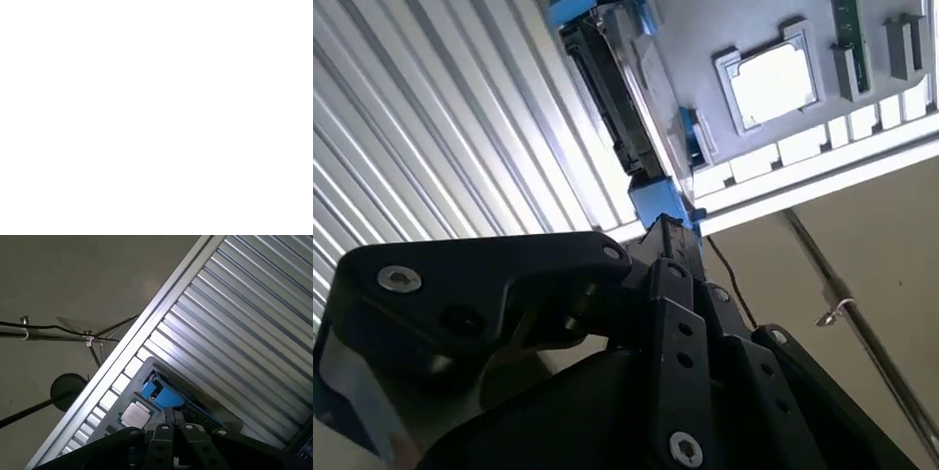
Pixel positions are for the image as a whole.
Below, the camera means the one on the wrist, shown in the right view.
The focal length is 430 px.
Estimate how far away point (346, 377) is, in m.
0.073
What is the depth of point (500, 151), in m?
0.344
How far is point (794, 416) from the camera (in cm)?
8.2
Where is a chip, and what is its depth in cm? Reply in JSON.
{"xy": [773, 81], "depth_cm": 29.3}
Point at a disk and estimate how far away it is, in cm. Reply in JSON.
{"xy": [621, 102], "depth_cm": 17.1}
